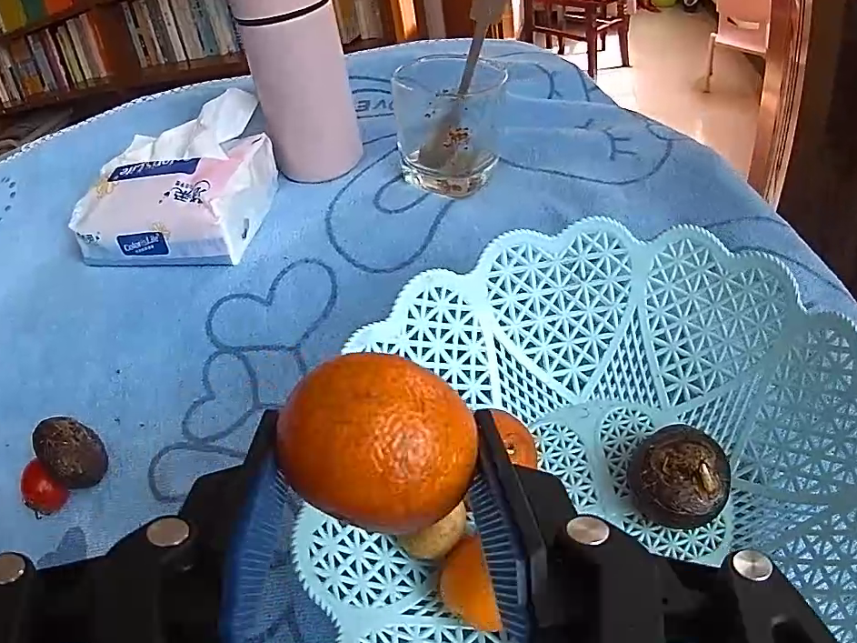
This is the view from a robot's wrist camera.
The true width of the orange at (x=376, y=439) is 38 mm.
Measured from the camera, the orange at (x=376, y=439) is 96 mm away.
